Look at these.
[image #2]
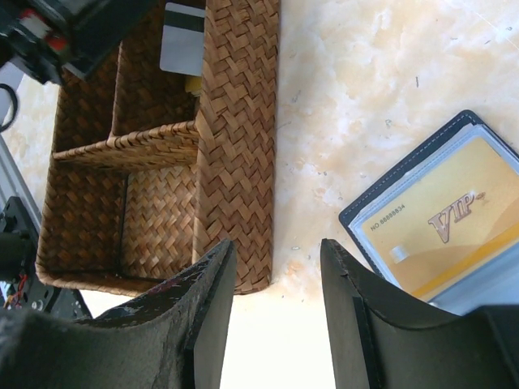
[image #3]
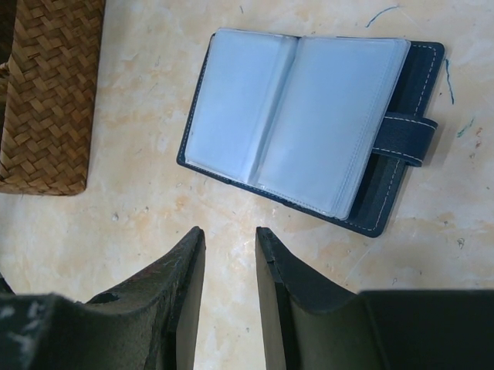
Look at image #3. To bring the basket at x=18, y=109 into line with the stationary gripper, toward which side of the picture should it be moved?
right
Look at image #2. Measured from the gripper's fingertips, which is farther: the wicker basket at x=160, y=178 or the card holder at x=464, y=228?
the wicker basket
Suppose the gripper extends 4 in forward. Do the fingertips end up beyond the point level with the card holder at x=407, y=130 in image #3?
yes
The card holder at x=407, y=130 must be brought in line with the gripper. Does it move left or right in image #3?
left
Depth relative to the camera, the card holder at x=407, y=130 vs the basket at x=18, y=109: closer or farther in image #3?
closer
